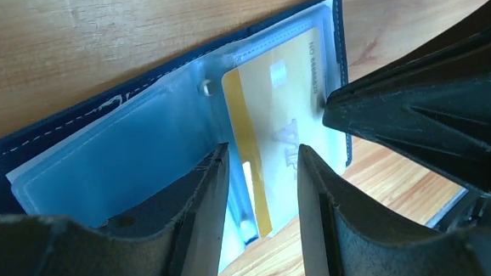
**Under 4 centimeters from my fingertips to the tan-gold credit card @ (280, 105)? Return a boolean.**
True

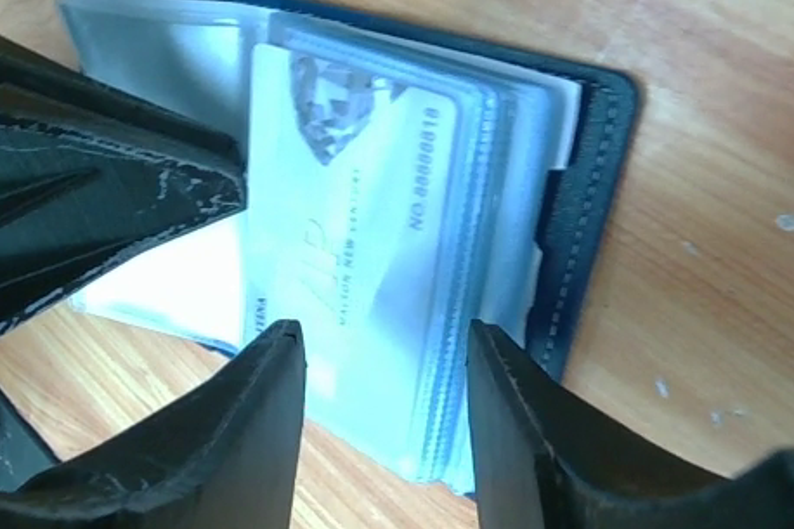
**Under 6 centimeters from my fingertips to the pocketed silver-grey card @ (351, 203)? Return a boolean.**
True

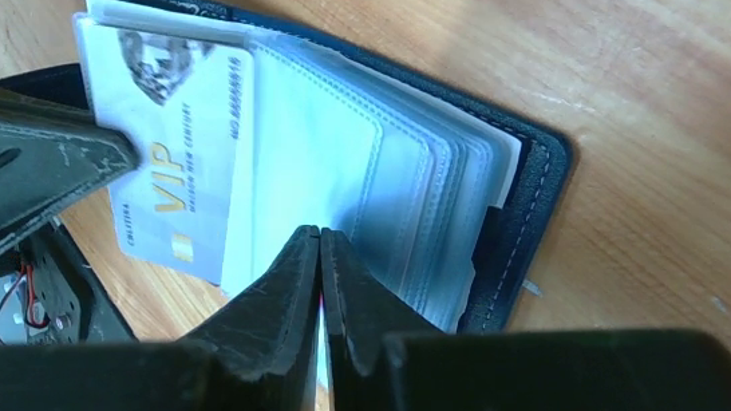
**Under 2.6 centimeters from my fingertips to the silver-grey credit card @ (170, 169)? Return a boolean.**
False

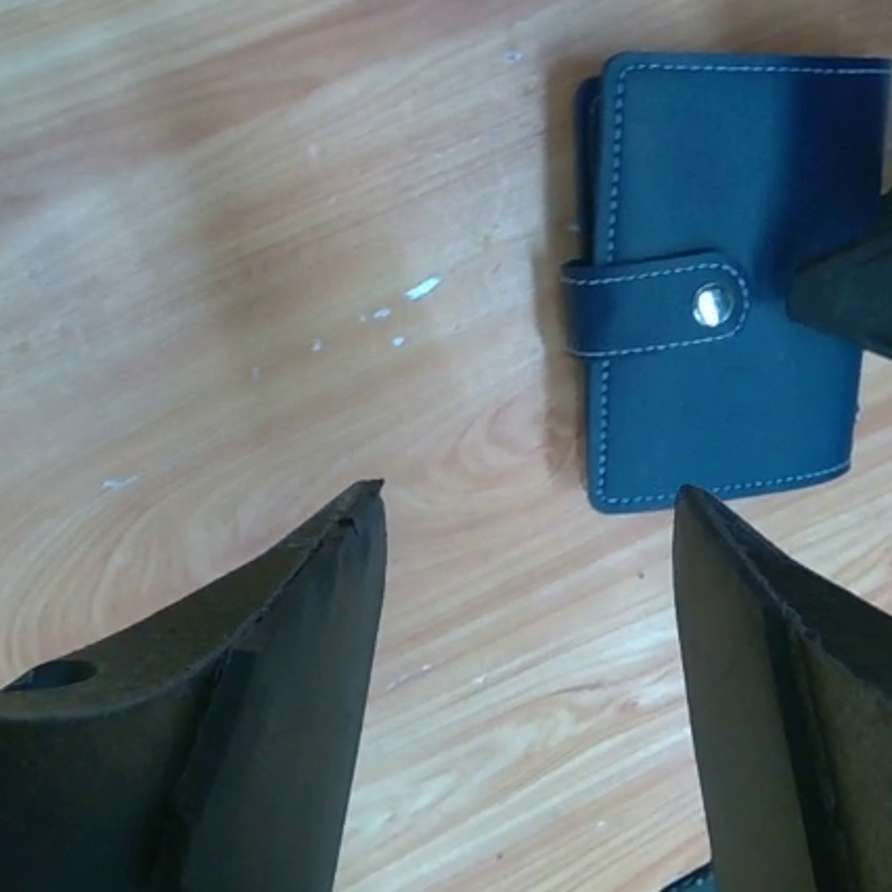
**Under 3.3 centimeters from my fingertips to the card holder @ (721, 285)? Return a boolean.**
False

